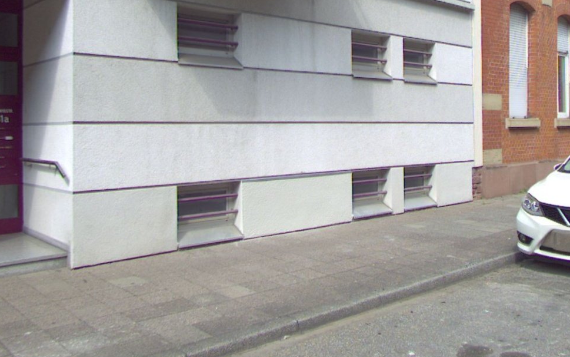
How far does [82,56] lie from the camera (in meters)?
5.92

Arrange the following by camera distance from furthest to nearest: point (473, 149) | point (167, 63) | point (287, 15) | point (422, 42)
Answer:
point (473, 149), point (422, 42), point (287, 15), point (167, 63)

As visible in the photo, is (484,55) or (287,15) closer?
(287,15)

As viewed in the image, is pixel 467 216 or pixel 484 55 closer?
pixel 467 216

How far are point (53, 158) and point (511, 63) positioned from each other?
948 centimetres

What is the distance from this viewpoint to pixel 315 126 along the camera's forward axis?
26.7 feet

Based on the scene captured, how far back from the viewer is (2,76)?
25.1ft

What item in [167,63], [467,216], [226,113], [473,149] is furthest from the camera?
[473,149]

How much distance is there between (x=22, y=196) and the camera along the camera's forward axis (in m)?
7.12

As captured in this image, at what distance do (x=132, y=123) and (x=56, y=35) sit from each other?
3.98 ft

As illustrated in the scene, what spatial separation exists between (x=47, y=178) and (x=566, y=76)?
1255 centimetres

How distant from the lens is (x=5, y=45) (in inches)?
270

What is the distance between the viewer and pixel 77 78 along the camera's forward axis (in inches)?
233

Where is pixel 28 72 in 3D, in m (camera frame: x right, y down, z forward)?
(-3.08, -1.22, 6.92)

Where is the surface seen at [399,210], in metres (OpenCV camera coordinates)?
(1.85, 0.48, 9.50)

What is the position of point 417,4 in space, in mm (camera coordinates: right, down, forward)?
(2230, -2807, 9571)

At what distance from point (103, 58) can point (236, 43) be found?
1812mm

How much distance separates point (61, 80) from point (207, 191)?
2136mm

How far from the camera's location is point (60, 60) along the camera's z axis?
6.15m

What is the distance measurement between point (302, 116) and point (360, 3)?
2.03 m

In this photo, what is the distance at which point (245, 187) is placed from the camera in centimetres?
741

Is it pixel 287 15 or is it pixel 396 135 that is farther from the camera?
pixel 396 135

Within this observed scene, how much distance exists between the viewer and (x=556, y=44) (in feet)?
42.5
